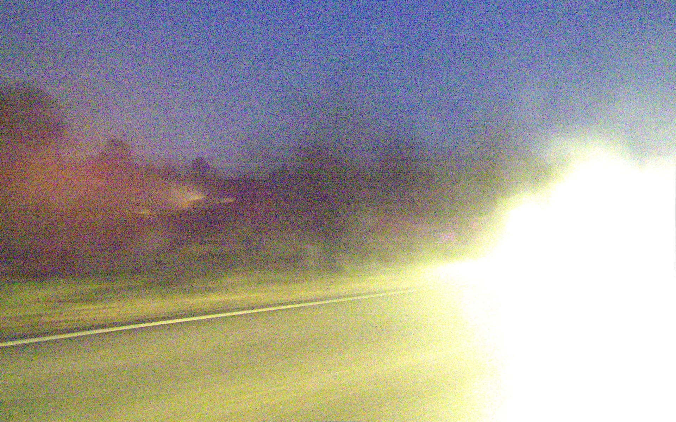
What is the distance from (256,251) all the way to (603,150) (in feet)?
66.2

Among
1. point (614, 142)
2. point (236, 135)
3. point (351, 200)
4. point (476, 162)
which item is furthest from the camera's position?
point (614, 142)

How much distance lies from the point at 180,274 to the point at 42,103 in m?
4.35

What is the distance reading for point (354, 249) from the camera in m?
10.3

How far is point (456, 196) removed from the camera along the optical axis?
13.5 meters

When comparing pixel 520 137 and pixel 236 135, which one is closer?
pixel 236 135

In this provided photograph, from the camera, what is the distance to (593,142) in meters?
20.3

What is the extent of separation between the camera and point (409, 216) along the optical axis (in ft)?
39.6

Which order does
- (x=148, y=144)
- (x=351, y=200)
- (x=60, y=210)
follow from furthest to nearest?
(x=351, y=200) > (x=148, y=144) > (x=60, y=210)

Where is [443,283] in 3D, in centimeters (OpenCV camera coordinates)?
(218, 143, 732)

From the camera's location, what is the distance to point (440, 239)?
12.5 meters

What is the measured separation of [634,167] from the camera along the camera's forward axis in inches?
903

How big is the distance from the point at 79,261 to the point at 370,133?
8324 millimetres

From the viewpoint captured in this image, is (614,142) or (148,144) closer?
(148,144)

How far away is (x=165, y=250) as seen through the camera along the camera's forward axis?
7899 millimetres

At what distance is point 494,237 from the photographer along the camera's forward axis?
1438 cm

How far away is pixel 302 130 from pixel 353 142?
1.84 m

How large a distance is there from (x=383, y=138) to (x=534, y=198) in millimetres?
8467

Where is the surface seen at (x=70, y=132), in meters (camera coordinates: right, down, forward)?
(-5.89, -1.69, 7.56)

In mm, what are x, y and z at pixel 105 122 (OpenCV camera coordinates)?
(-5087, -1894, 7484)

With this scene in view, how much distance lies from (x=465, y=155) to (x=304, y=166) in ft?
23.7

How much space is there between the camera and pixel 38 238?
23.2 feet

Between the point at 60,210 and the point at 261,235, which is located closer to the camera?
the point at 60,210
